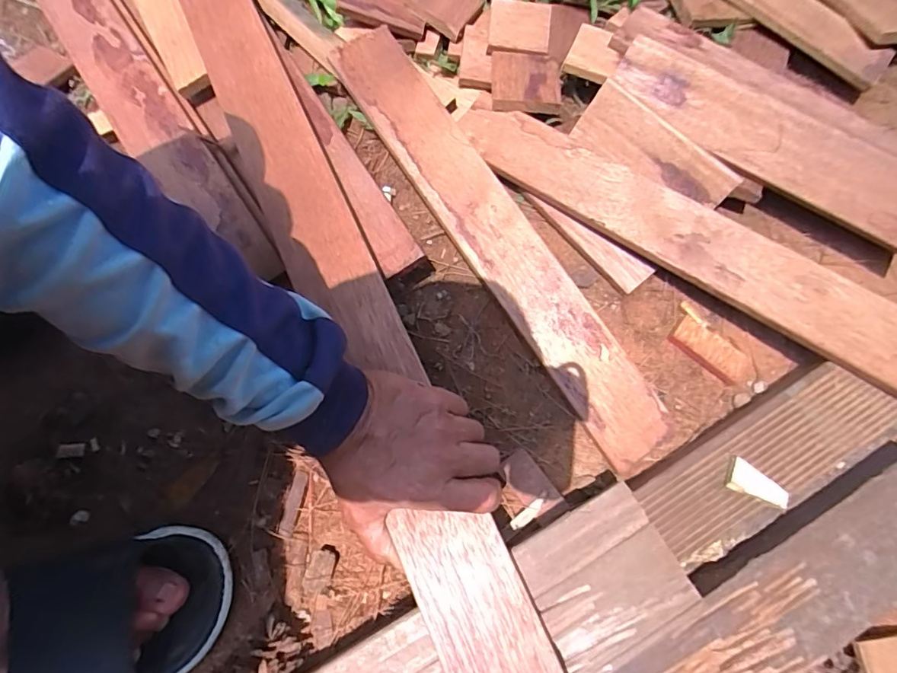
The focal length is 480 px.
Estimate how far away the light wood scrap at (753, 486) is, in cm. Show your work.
Edge pixels: (726, 474), (789, 499)
Physical size ≈ 4.9 cm
Apparent size = √((789 - 726)² + (499 - 474)²) = 68 px
Distance from the camera = focal length × physical size / apparent size = 480 × 4.9 / 68 = 34.6 cm
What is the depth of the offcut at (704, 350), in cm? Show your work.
Edge pixels: (677, 325), (749, 379)
Physical size ≈ 7.7 cm
Apparent size = √((749 - 677)² + (379 - 325)²) = 90 px
Distance from the camera = focal length × physical size / apparent size = 480 × 7.7 / 90 = 41.1 cm
